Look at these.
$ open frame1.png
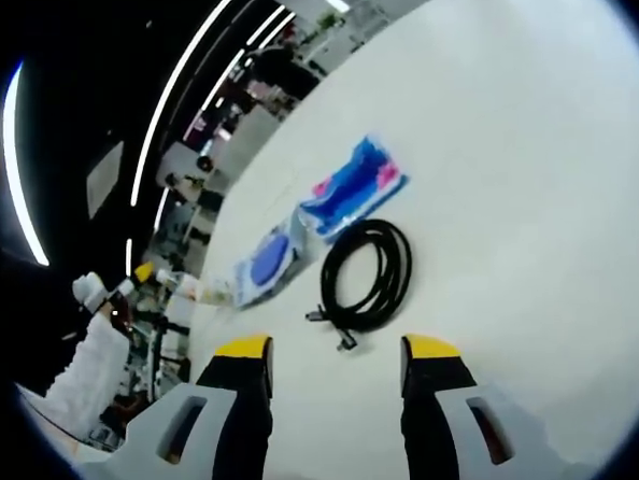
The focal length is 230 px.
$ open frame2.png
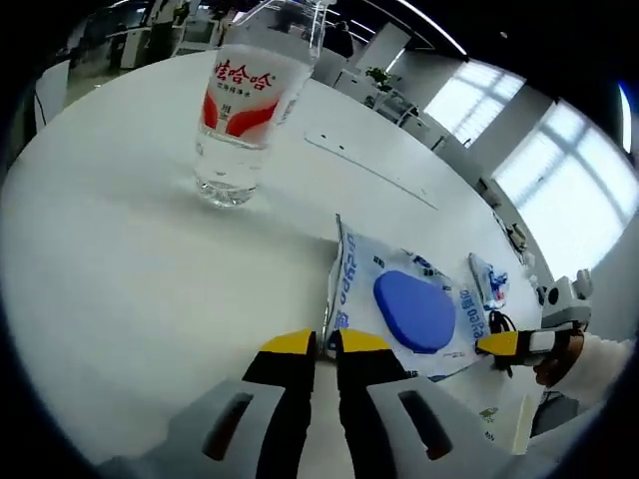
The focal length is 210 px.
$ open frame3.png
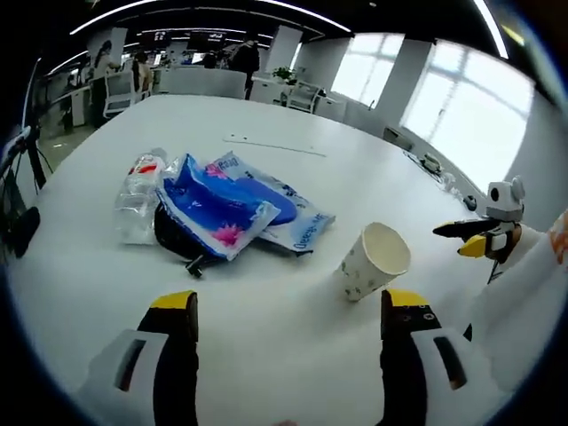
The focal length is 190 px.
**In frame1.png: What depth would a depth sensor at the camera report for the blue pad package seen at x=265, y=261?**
378 millimeters

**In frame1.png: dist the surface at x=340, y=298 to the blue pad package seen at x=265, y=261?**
188 millimeters

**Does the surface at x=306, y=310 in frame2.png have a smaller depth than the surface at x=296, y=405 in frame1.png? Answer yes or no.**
yes

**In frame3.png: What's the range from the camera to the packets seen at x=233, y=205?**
194 millimeters

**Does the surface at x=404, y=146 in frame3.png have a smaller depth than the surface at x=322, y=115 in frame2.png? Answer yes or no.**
no

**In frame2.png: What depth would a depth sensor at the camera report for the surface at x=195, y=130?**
182 millimeters

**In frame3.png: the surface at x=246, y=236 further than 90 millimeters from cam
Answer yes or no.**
yes

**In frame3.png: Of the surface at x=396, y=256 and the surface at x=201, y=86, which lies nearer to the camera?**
the surface at x=396, y=256

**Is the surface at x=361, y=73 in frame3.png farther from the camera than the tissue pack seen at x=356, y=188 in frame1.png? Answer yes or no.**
yes

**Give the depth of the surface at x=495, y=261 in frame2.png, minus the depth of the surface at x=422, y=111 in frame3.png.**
-1438 millimeters

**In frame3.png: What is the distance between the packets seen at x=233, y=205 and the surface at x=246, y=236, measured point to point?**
37 millimeters

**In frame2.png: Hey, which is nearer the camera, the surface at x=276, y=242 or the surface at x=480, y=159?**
the surface at x=276, y=242

